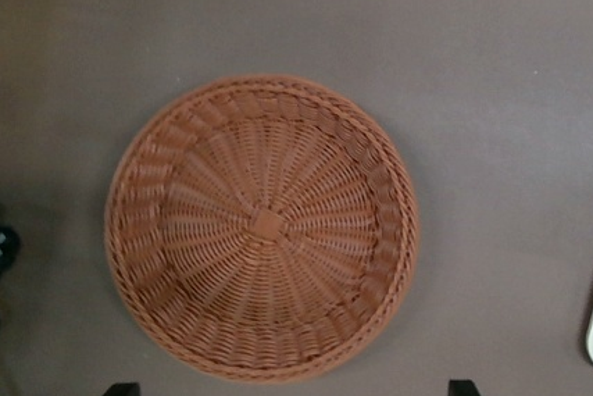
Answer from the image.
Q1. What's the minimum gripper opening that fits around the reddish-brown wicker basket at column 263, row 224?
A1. 0.291 meters

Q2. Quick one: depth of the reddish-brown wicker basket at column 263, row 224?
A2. 0.544 meters

